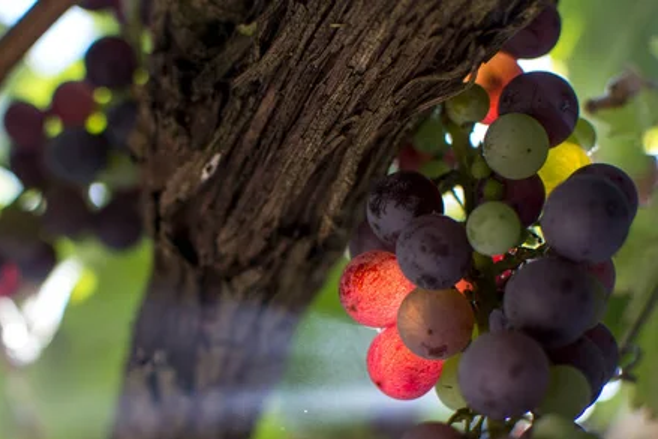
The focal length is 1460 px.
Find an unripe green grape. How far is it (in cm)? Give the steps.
Pixel: (516, 146)
Opposite edges: (499, 117), (532, 174)
Apparent span = √((532 − 499)² + (174 − 117)²) = 66 px
True span ≈ 1.1 cm
Distance from the camera = focal length × true span / apparent span = 1460 × 1.1 / 66 = 24.3 cm
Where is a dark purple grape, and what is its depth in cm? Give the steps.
Pixel: (550, 300)
Opposite edges: (505, 285), (594, 315)
Apparent span = √((594 − 505)² + (315 − 285)²) = 94 px
True span ≈ 1.5 cm
Distance from the camera = focal length × true span / apparent span = 1460 × 1.5 / 94 = 23.3 cm
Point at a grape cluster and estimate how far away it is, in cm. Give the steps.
Pixel: (84, 150)
Opposite edges: (81, 237), (93, 42)
Apparent span = √((93 − 81)² + (237 − 42)²) = 195 px
True span ≈ 5.0 cm
Distance from the camera = focal length × true span / apparent span = 1460 × 5.0 / 195 = 37.4 cm
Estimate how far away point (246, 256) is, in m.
0.30
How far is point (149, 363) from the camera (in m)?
0.35
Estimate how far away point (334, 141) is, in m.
0.26
